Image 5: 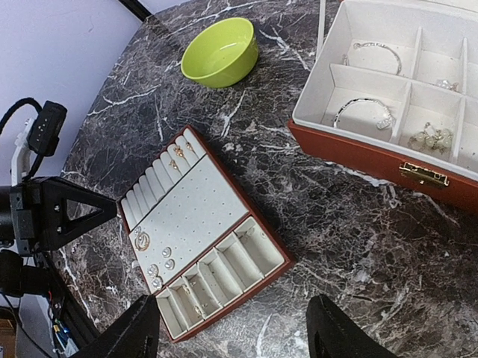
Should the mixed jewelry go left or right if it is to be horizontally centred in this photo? Left
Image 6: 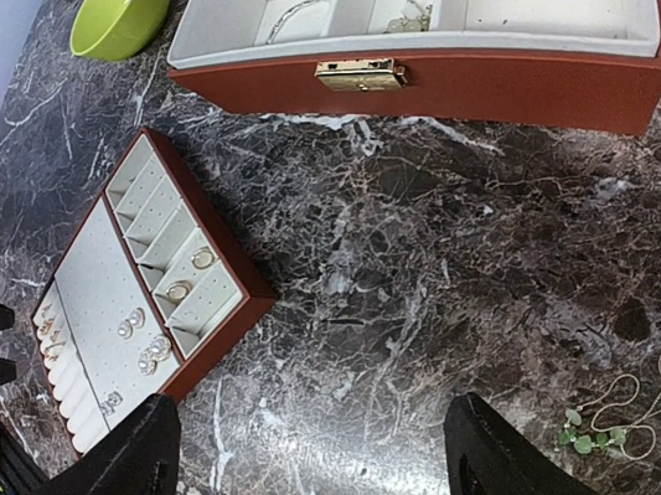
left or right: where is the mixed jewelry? Right
